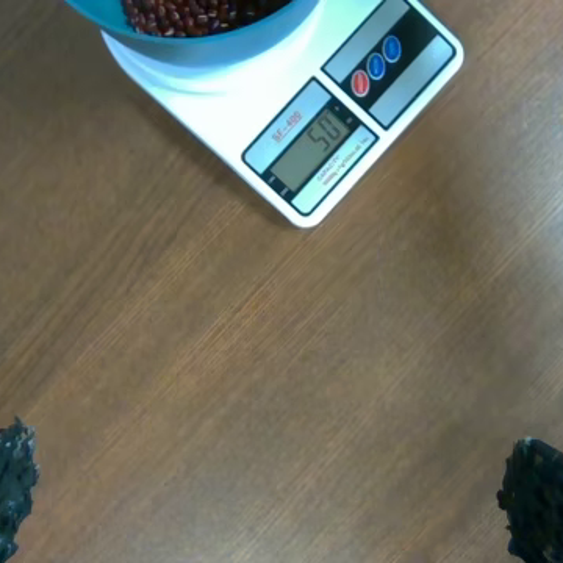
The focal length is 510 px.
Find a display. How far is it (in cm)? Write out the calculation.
Location: (324, 138)
Edge pixels: (282, 180), (340, 118)
Size in pixels = sqrt((340 - 282)**2 + (180 - 118)**2) = 85 px
True size ~ 5.2 cm
Depth = focal length * true size / size in pixels = 510 * 5.2 / 85 = 31.2 cm
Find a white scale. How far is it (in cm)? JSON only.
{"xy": [299, 111], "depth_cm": 30.9}
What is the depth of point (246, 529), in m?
0.316
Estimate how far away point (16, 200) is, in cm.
33.5
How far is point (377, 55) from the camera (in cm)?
31.1
